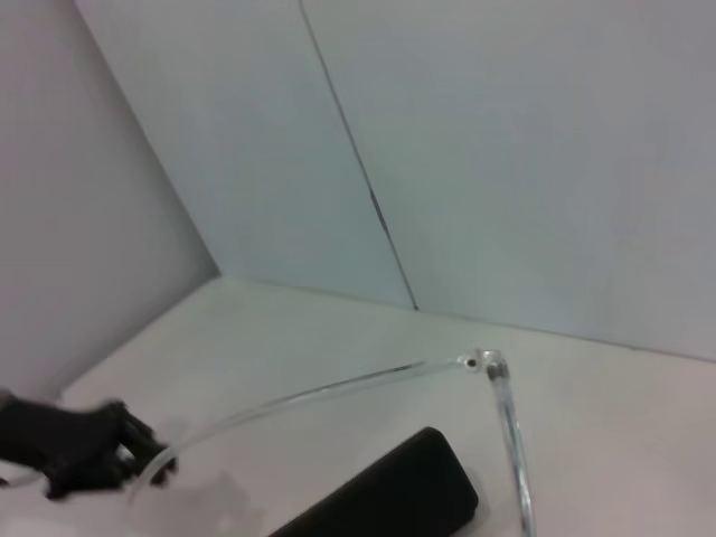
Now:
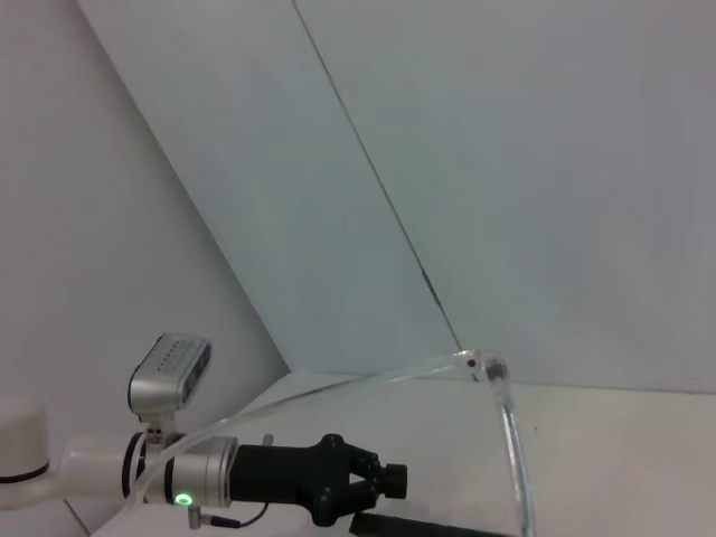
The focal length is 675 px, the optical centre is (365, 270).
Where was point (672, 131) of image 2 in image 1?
[672, 78]
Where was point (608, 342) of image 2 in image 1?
[559, 289]
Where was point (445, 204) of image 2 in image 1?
[404, 124]
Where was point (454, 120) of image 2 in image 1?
[425, 30]
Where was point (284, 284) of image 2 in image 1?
[215, 185]
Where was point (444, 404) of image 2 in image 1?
[381, 332]
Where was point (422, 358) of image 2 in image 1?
[361, 280]
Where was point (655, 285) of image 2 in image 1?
[619, 239]
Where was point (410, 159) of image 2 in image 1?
[368, 68]
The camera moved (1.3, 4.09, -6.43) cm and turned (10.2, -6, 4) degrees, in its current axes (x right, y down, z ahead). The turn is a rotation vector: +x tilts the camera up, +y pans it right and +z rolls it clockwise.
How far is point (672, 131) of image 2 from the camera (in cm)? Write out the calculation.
In image 1: (672, 78)
Lens distortion: small
With the camera's turn undone = (672, 78) rotated by (-10.2, 6, -4) degrees = (738, 173)
Parallax in x = 738 - 672 = 66 px
Pixels from centre = 738 - 365 = 373 px
Depth = (focal length * move right - pixels from centre * move ahead) / parallax = (675 * 1.3 - 373 * (-6.43)) / 66 = (877.5 - (-2398.39)) / 66 = 3275.89 / 66 = 49.6 cm
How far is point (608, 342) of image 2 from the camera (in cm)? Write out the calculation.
In image 1: (559, 289)
Lens distortion: small
With the camera's turn undone = (559, 289) rotated by (-10.2, 6, -4) degrees = (648, 397)
Parallax in y = 397 - 342 = 55 px
Pixels from centre = 397 - 270 = 127 px
Depth = (focal length * move down - pixels from centre * move ahead) / parallax = (675 * 4.09 - 127 * (-6.43)) / 55 = (2760.75 - (-816.61)) / 55 = 3577.36 / 55 = 65.0 cm
